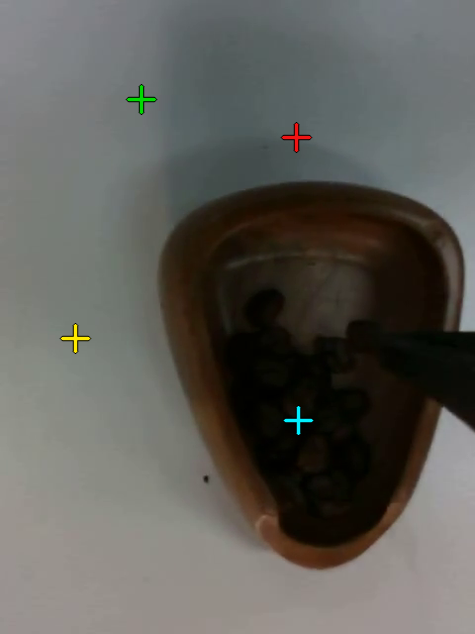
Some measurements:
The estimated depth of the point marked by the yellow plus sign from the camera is 6.1 in.
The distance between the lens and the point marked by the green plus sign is 6.1 in.
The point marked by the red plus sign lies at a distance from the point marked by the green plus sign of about 1.6 in.
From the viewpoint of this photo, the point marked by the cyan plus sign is 6.0 in away.
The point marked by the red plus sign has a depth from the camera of 6.4 in.
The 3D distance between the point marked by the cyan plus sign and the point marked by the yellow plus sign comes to 2.4 in.
